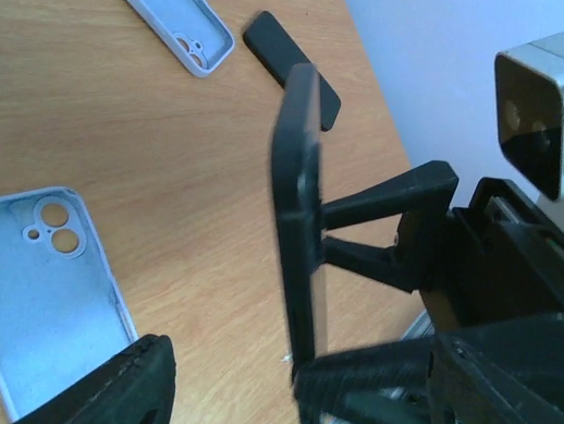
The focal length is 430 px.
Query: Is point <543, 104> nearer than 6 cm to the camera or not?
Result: no
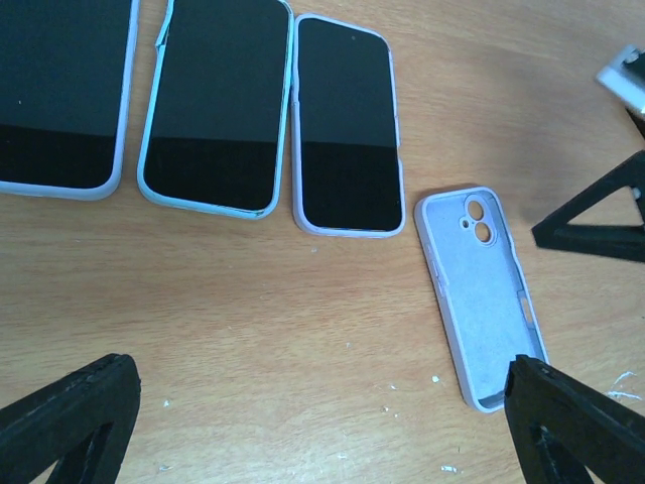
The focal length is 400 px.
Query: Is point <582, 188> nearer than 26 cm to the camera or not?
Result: no
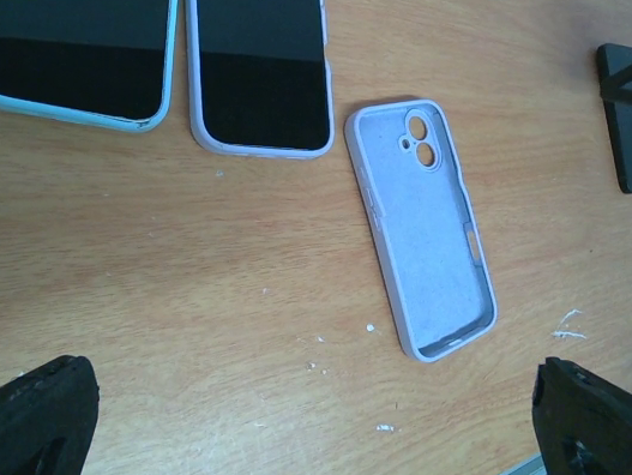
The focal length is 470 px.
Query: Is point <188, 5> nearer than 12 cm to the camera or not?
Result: no
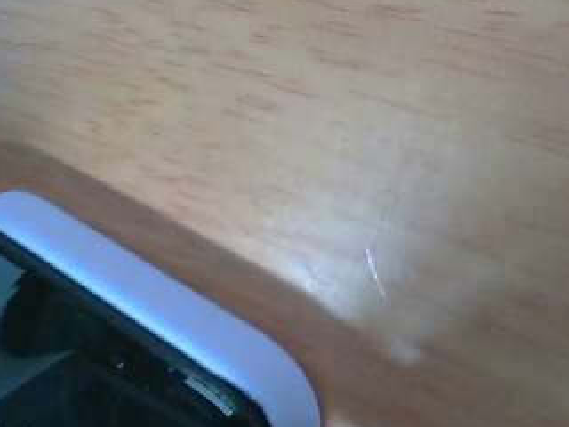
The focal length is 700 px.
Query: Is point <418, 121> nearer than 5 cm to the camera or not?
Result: no
